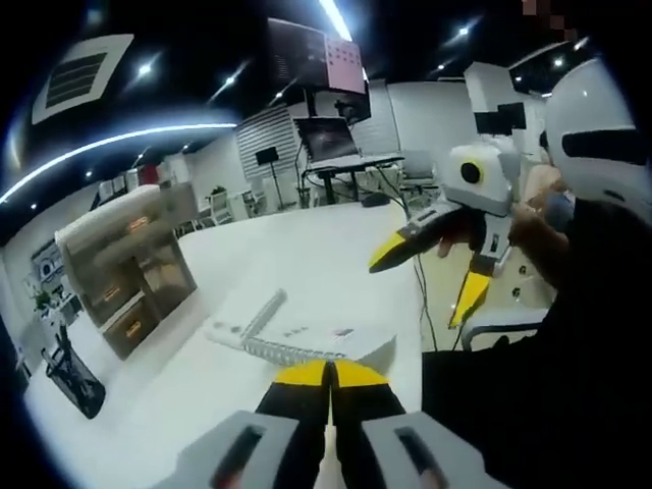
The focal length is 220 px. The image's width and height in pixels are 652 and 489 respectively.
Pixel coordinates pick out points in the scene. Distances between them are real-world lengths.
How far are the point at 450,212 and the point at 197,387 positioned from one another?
0.344m

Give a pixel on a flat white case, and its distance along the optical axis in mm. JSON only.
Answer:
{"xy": [250, 316], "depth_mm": 260}

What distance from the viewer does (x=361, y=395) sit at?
6.8 cm

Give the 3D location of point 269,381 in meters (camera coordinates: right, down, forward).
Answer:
(-0.059, 0.120, 0.180)

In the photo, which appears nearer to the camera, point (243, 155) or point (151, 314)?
point (151, 314)

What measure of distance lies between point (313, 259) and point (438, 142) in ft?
15.096

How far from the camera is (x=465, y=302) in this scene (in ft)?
0.450

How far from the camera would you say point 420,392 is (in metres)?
0.140

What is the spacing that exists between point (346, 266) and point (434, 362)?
24.9 centimetres

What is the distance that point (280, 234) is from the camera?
596 mm

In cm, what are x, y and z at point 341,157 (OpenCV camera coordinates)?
(5.3, -46.1, 90.4)

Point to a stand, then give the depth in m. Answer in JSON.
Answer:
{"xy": [275, 181], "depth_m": 4.804}

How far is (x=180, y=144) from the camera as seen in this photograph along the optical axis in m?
3.773

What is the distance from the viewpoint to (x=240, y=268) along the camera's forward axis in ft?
1.446

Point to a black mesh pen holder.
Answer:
(71, 375)

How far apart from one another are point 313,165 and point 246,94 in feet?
13.155

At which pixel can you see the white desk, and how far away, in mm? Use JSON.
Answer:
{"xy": [306, 245], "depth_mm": 480}

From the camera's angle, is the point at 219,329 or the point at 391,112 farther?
the point at 391,112

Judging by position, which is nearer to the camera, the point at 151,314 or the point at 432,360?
the point at 151,314

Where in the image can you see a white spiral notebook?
(324, 342)

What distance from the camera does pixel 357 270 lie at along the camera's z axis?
33.6 centimetres

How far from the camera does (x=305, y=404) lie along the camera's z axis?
62 millimetres
